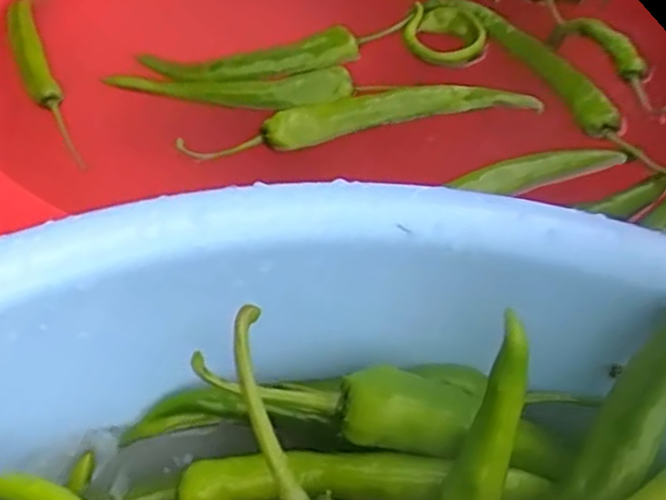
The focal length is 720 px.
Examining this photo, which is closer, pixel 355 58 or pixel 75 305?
pixel 75 305

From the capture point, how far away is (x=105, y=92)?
1.835 feet

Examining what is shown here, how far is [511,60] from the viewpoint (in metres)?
0.558

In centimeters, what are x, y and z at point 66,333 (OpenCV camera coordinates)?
(-10.0, 3.1, 27.2)

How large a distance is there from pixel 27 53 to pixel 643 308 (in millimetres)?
475

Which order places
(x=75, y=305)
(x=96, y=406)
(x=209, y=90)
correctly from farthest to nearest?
1. (x=209, y=90)
2. (x=96, y=406)
3. (x=75, y=305)

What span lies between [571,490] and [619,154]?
0.971 feet

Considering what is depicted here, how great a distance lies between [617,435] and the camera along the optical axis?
9.65 inches

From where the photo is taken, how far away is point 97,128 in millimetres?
592

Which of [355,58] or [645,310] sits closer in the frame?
[645,310]

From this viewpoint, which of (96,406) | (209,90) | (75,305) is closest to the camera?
(75,305)

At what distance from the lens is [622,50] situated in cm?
55.4

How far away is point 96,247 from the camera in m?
0.258

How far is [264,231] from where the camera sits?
268mm

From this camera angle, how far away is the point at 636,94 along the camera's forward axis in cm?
56.1

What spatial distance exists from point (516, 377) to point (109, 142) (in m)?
0.453

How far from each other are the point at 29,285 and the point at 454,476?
16.4cm

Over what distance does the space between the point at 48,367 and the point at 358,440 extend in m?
0.122

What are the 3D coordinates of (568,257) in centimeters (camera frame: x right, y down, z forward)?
(8.9, 0.3, 27.1)

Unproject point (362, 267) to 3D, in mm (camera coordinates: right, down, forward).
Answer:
(11, 7, 276)

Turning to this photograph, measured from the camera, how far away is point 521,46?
577 millimetres

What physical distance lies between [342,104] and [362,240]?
265 mm

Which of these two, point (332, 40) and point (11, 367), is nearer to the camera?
point (11, 367)
